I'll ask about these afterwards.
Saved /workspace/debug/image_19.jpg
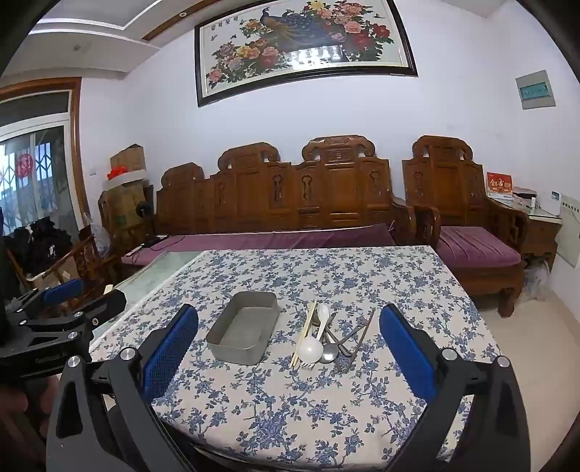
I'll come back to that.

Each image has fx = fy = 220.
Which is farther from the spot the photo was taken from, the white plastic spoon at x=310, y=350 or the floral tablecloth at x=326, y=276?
the floral tablecloth
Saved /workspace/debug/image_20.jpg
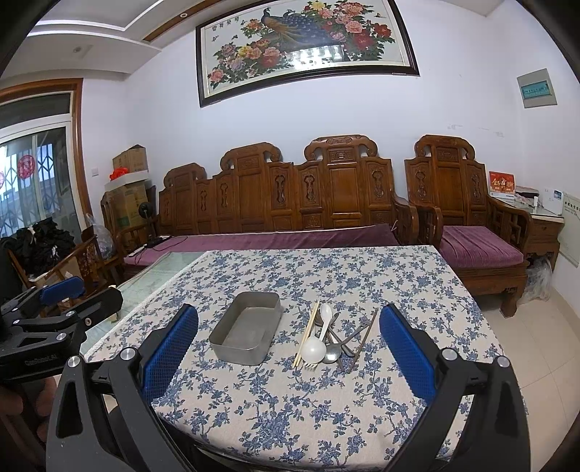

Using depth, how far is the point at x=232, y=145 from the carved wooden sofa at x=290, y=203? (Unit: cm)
about 69.7 cm
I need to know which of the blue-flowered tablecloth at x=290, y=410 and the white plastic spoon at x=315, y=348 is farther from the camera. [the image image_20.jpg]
the white plastic spoon
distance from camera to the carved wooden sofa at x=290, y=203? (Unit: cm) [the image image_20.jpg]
about 160.4 cm
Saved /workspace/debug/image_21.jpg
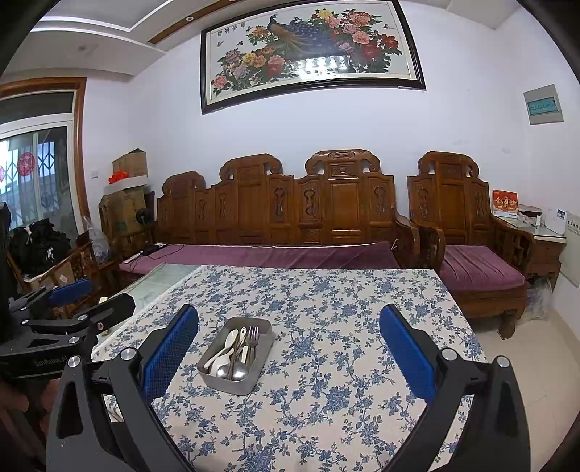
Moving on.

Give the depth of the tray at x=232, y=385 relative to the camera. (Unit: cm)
about 36.7 cm
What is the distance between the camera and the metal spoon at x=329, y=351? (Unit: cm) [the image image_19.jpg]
about 42.4 cm
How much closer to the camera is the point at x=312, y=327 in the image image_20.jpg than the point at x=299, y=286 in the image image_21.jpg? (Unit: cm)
29.5 cm
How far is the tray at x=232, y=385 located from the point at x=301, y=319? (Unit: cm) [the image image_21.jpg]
about 29.7 cm
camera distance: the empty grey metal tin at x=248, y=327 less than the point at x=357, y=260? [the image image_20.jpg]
yes
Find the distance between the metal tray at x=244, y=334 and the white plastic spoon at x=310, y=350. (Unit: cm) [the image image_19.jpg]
about 17.9 cm
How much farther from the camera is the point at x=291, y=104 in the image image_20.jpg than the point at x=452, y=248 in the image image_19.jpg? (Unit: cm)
50.7 cm
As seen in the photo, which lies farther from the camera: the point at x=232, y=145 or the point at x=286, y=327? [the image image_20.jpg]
the point at x=232, y=145
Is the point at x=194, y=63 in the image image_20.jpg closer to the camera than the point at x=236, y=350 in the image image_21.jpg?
no
